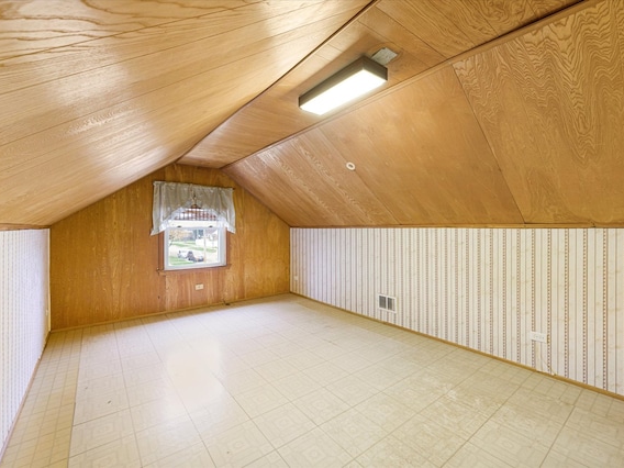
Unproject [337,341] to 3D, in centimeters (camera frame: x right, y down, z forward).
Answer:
(30, 129, 347)

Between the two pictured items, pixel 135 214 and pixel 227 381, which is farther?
pixel 135 214

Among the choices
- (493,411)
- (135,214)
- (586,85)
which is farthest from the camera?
(135,214)

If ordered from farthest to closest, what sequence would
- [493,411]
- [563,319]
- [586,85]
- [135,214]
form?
1. [135,214]
2. [563,319]
3. [493,411]
4. [586,85]

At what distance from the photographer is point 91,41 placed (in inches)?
23.3

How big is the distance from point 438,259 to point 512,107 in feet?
6.70

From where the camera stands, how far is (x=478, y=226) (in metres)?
3.20

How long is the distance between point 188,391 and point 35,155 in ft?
6.83

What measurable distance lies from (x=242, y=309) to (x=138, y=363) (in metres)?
2.02

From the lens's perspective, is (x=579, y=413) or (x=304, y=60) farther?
(x=579, y=413)

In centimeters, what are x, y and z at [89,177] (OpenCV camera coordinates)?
(-169, -43, 209)

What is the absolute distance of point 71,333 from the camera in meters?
3.58

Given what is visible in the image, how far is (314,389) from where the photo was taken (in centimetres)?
244

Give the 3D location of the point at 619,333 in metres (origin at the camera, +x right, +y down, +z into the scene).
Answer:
(2.44, 0.80, 2.43)

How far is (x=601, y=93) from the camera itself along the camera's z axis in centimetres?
164

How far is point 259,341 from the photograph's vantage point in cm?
344

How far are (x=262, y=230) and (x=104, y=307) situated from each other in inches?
110

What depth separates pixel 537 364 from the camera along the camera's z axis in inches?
111

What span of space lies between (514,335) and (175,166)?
196 inches

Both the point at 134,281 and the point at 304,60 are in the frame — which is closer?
the point at 304,60

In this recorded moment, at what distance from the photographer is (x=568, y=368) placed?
2.66 m

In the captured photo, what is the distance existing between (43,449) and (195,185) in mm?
3642

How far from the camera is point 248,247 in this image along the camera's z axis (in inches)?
212
